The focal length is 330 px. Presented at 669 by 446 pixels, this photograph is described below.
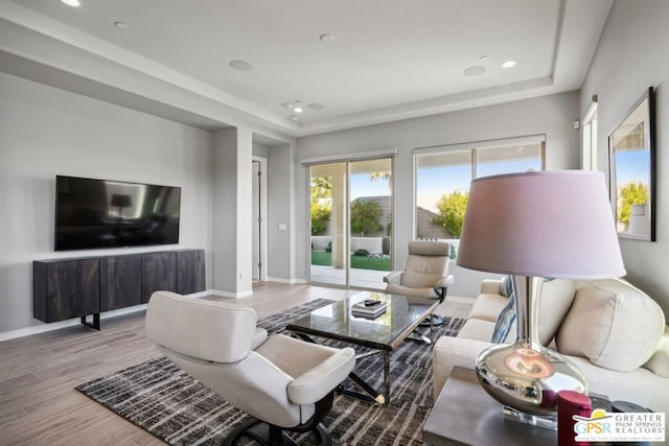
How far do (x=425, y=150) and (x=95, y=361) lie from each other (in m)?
4.89

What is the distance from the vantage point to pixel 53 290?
335 centimetres

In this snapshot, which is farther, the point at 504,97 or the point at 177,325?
the point at 504,97

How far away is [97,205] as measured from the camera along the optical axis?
3947 millimetres

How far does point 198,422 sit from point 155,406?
38 cm

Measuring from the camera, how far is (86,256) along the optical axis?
394 cm

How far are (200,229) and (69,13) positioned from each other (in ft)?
10.6

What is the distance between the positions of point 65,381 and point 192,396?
1091 millimetres

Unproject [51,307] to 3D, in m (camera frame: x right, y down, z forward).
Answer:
(-2.86, 0.86, 3.33)

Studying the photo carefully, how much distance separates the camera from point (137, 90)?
3848mm

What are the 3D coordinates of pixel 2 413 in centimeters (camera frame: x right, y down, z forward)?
(-213, 122, 212)

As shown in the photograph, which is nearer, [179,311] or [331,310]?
[179,311]

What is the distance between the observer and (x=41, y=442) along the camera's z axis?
1848mm

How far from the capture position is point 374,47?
3465 mm

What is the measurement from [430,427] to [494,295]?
9.12 ft

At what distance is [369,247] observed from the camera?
5.91 metres

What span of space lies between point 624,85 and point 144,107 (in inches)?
195

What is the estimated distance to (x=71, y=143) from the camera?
3900mm

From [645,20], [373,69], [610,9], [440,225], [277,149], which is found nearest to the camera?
[645,20]

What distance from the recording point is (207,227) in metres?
5.57

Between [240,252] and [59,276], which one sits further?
[240,252]

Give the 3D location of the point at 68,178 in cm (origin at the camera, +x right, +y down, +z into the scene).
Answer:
(-297, -50, 368)

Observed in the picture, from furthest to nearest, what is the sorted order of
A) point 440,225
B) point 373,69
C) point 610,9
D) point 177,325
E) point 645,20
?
point 440,225 → point 373,69 → point 610,9 → point 645,20 → point 177,325
